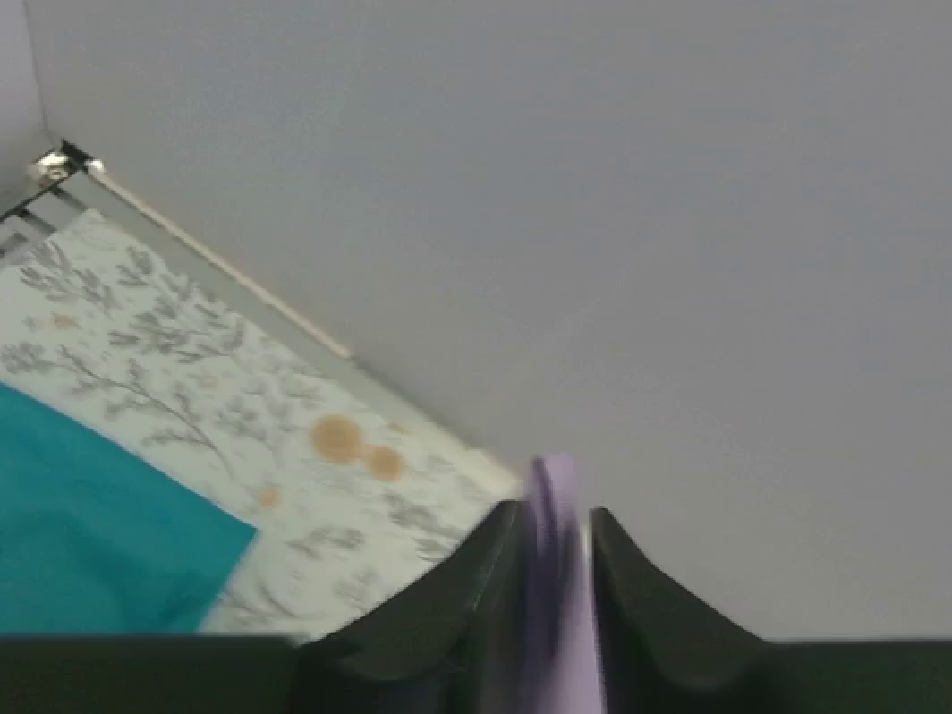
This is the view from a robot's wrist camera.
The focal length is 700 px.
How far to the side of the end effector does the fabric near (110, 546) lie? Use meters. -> 0.249 m left
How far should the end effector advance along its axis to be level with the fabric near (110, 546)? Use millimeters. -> 117 mm
